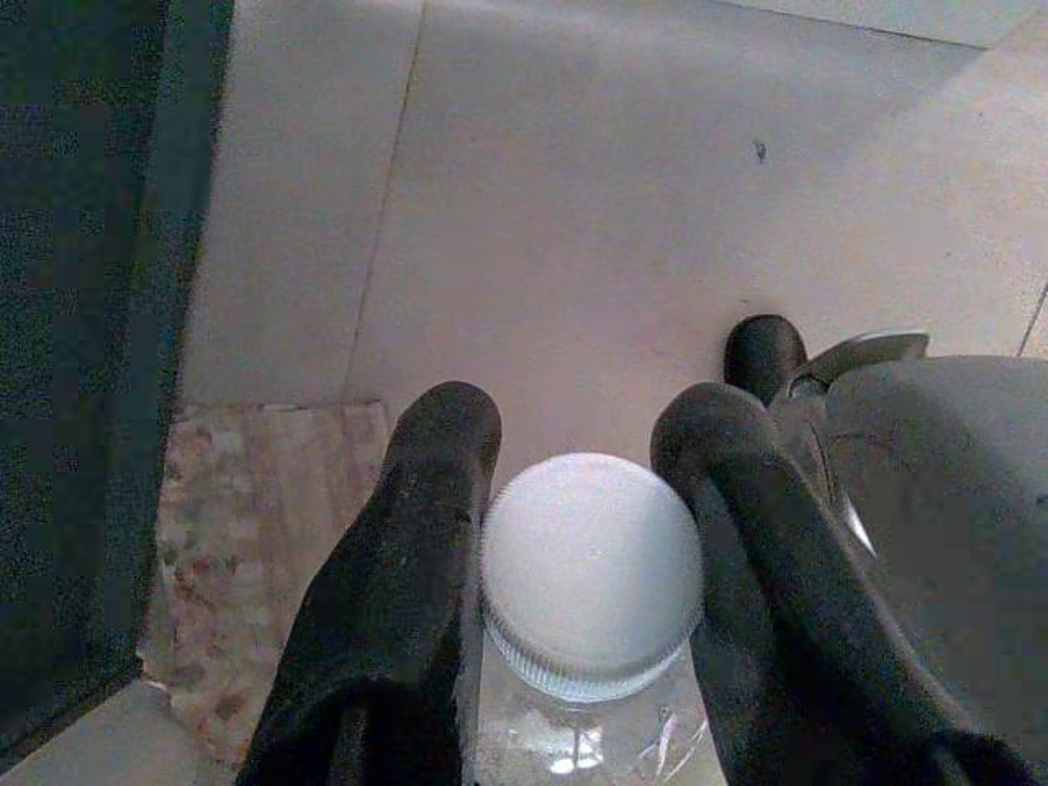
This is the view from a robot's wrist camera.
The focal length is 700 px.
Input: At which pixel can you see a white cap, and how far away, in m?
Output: [590, 573], 0.078 meters
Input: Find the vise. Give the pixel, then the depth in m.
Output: not in frame
